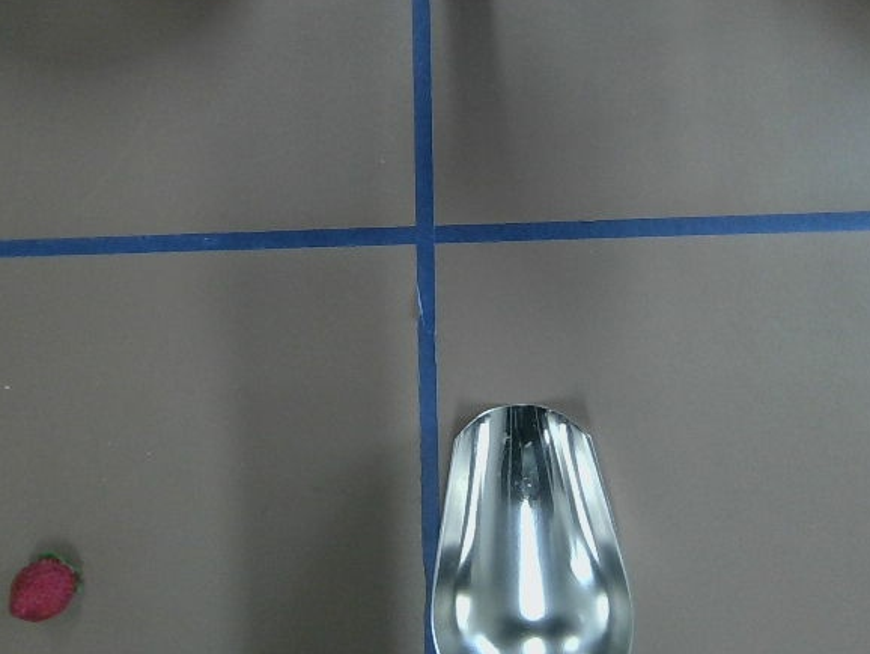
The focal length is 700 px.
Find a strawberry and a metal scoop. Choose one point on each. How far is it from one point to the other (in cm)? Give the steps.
Strawberry: at (42, 588), depth ≈ 36.8 cm
Metal scoop: at (530, 576), depth ≈ 34.8 cm
Gap in the image plane ≈ 25.7 cm
Depth gap = 36.8 - 34.8 = 2.0 cm
Straight-line distance = sqrt(gap in the image plane^2 + depth gap^2) = sqrt(25.7^2 + 2.0^2) = 25.8 cm
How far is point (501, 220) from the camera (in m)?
0.38
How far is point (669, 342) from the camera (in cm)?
37.1
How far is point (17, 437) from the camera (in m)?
0.39
